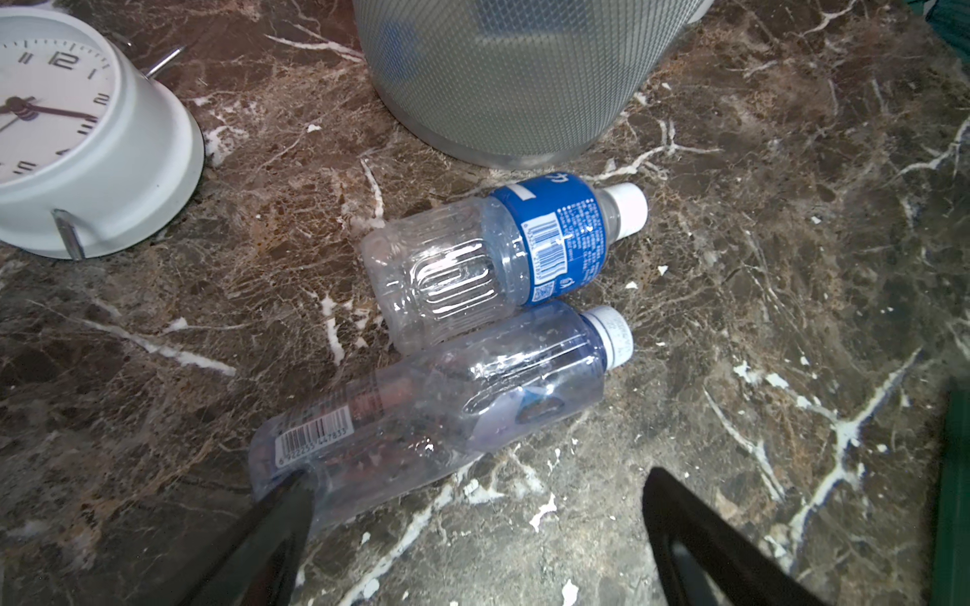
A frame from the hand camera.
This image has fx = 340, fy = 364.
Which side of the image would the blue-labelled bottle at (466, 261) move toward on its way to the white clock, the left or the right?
left
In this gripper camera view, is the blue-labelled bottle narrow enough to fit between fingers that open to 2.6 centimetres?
nope
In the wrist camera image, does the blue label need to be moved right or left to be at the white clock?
left
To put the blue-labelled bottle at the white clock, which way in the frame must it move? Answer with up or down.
up
